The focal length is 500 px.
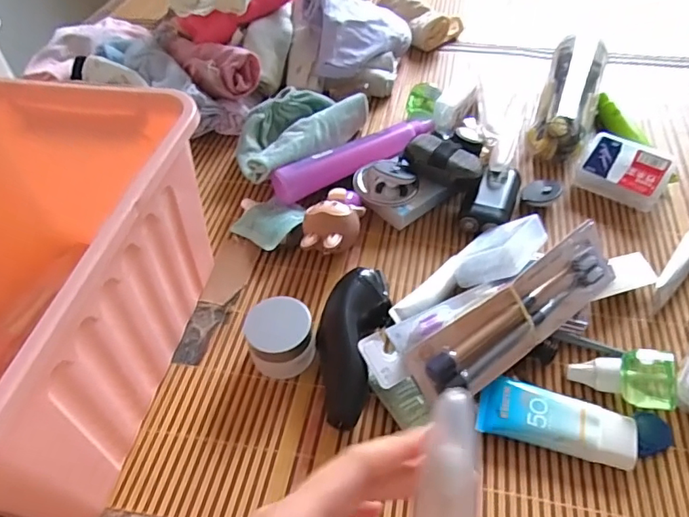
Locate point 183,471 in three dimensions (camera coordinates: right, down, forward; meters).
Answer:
(-0.118, 0.156, 0.374)

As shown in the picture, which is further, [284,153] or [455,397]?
[284,153]

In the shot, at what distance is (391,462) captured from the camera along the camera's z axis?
0.223 meters

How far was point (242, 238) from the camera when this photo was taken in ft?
1.703

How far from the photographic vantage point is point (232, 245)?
51.5 centimetres

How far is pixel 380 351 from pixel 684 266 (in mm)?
301

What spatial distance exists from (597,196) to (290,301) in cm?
36.2

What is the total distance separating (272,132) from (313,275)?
7.86 inches

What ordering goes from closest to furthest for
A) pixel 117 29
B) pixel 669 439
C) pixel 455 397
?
pixel 455 397, pixel 669 439, pixel 117 29

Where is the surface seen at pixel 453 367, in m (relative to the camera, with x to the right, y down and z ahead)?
(0.084, 0.083, 0.383)

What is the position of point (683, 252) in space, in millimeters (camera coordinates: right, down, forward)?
(319, -5, 464)

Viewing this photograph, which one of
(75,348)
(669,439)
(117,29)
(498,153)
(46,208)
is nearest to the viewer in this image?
(75,348)

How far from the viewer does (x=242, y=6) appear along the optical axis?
2.012 ft

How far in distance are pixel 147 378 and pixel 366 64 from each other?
0.463 metres

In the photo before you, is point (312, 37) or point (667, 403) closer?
point (667, 403)

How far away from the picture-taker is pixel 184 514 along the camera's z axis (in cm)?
35.3

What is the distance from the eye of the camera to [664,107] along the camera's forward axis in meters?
0.638

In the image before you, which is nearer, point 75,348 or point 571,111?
point 75,348

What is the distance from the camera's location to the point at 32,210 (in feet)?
1.519

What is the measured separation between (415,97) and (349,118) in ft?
0.303

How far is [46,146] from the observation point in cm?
45.5

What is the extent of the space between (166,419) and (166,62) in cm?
44.2

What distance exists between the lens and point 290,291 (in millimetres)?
477
